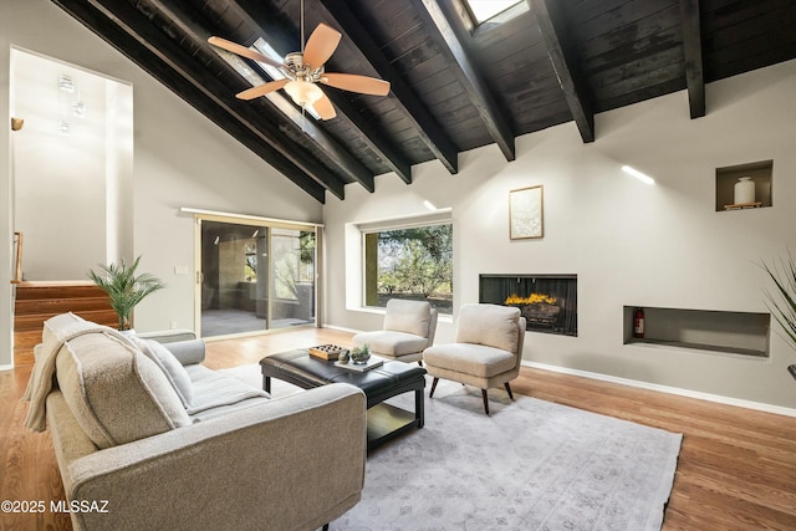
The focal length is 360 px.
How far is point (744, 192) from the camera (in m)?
3.115
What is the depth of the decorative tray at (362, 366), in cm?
269.9
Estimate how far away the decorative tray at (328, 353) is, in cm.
290.8
